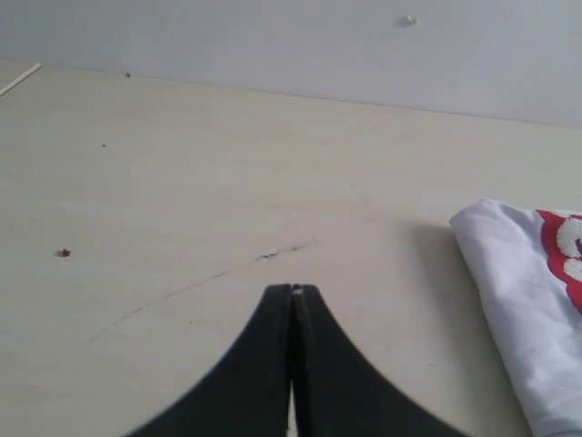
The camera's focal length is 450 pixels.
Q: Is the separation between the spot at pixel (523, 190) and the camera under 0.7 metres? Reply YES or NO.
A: YES
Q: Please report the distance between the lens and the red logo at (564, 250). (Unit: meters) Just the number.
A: 0.383
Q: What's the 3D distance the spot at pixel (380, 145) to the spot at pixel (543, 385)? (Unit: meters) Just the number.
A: 0.345
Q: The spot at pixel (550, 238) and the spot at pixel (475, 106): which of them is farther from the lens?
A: spot at pixel (475, 106)
